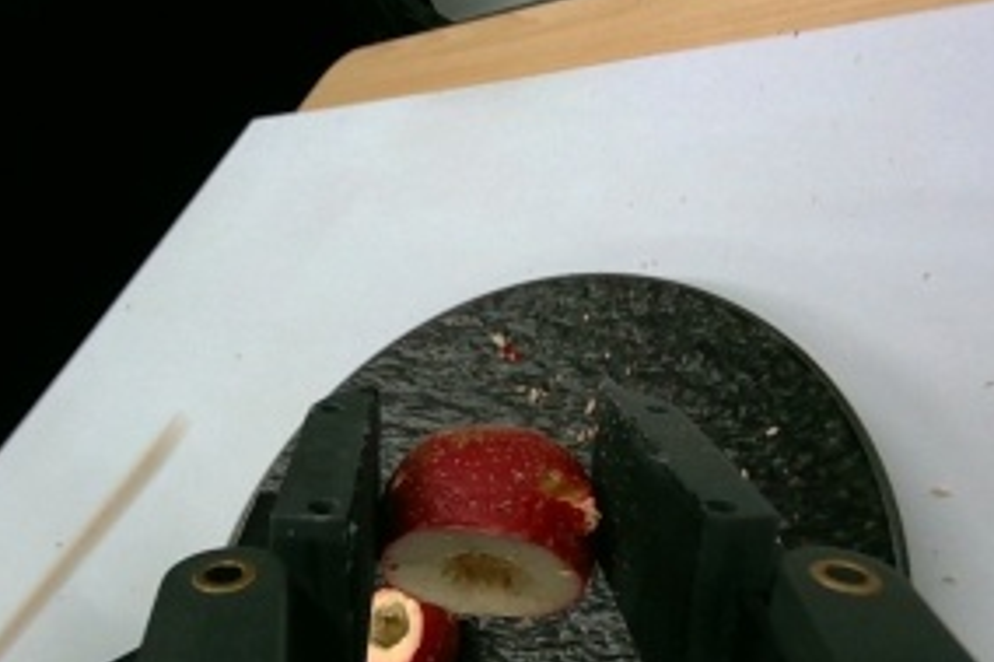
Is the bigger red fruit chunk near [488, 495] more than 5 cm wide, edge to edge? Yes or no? no
